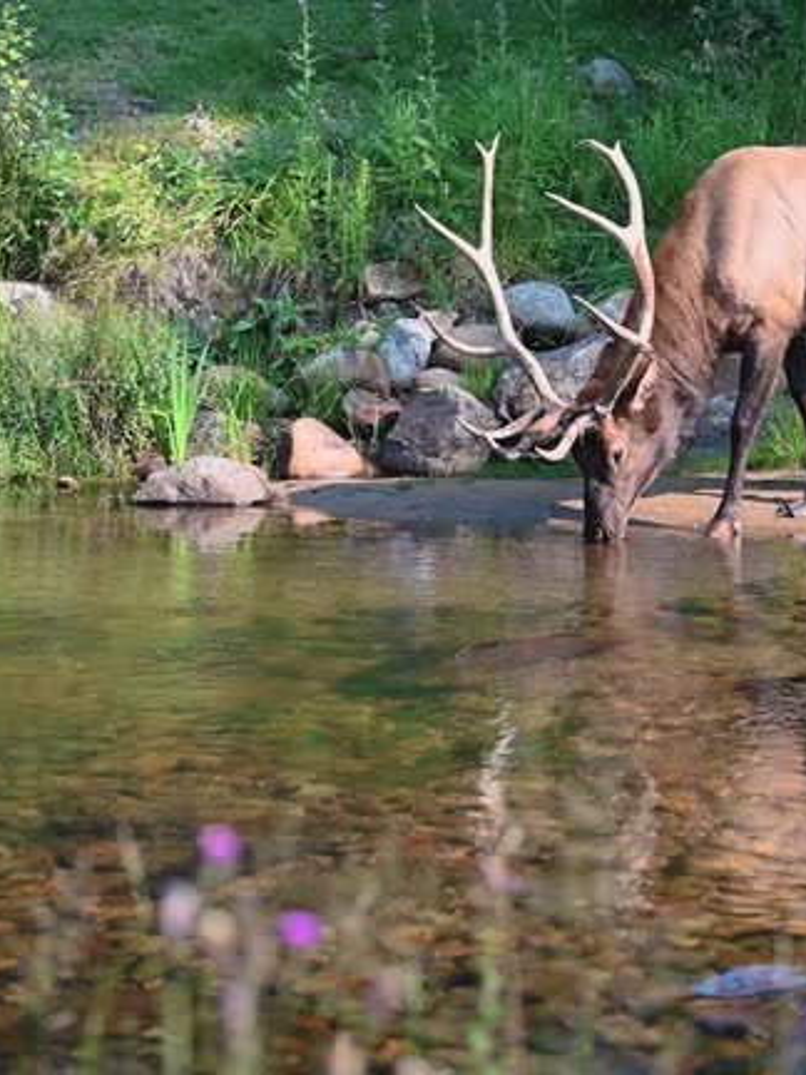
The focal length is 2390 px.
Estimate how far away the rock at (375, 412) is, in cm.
1239.1
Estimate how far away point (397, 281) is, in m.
13.39
